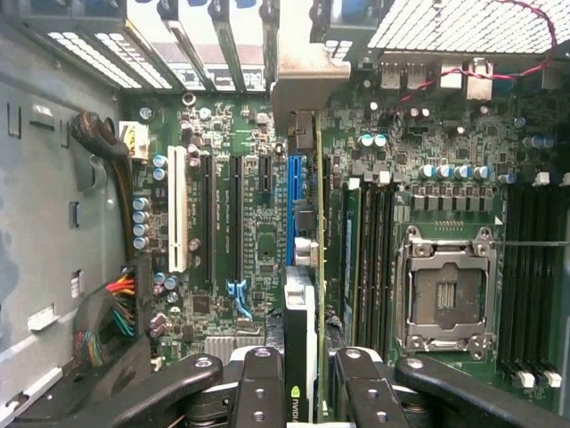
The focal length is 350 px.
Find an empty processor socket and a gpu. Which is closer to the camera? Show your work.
Empty processor socket: pixel (445, 294), depth: about 26.1 cm
Gpu: pixel (299, 329), depth: about 12.2 cm
Depths: 12.2 < 26.1
Closer to the camera: gpu
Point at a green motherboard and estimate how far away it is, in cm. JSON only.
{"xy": [255, 242], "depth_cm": 25.5}
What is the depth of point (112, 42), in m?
0.159
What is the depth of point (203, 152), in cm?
25.0
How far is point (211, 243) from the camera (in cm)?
25.0
